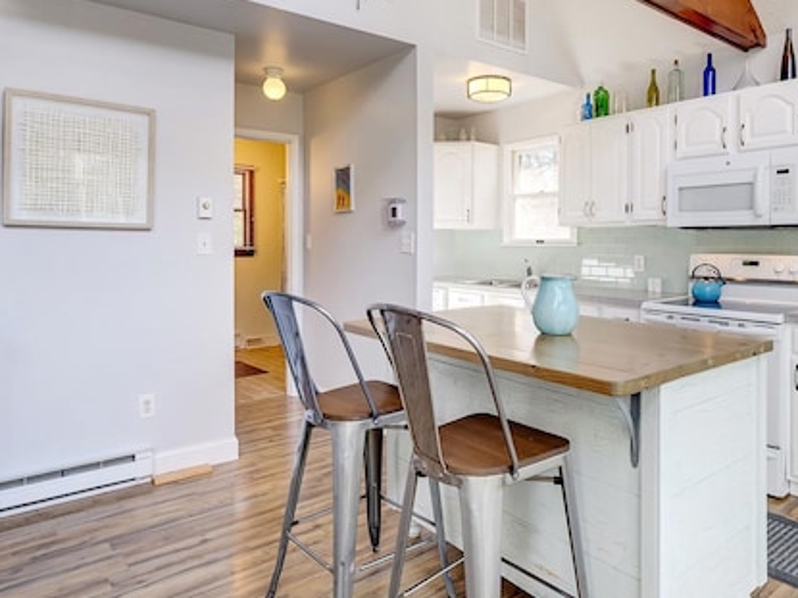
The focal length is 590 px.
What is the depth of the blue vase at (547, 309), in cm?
197.2
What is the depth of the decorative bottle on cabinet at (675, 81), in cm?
387.9
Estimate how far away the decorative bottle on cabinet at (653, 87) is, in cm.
400.8
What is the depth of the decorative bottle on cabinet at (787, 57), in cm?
337.1
